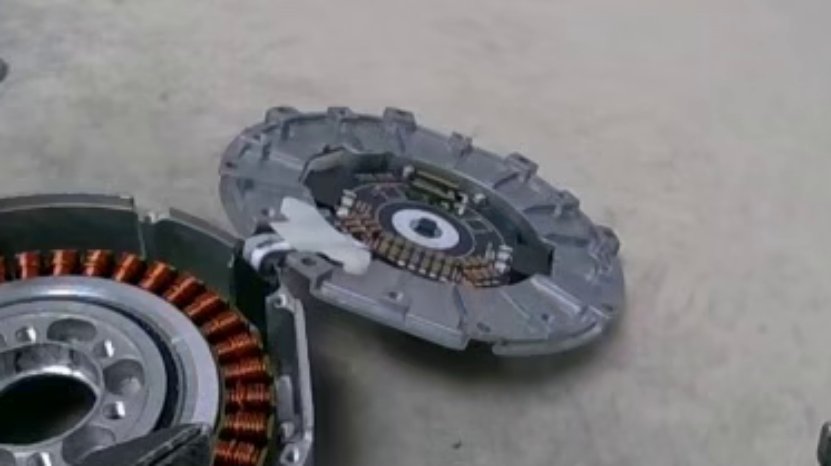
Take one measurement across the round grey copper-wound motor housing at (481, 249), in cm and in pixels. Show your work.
True span ~ 8.6 cm
Edge pixels: (224, 154), (623, 302)
Span in the image = sqrt((623 - 224)**2 + (302 - 154)**2) = 426 px
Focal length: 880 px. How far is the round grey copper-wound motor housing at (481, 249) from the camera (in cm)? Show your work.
Distance from the camera = focal length * true span / span in the image = 880 * 8.6 / 426 = 17.8 cm
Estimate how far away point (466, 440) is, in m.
0.17
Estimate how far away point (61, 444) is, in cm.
13.0
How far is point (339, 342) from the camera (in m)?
0.18
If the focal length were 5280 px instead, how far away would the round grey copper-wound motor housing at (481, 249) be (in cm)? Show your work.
Distance from the camera = focal length * true span / span in the image = 5280 * 8.6 / 426 = 106.6 cm
